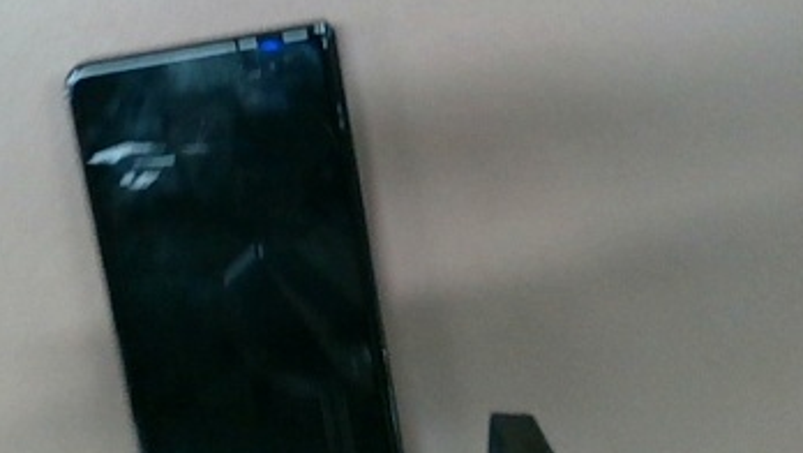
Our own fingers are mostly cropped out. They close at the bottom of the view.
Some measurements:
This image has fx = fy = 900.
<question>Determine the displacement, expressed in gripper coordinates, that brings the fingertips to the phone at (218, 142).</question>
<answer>0.8 cm to the left, then 4.3 cm up, then 7.6 cm forward</answer>
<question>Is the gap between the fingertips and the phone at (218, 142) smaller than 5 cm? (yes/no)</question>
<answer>no</answer>
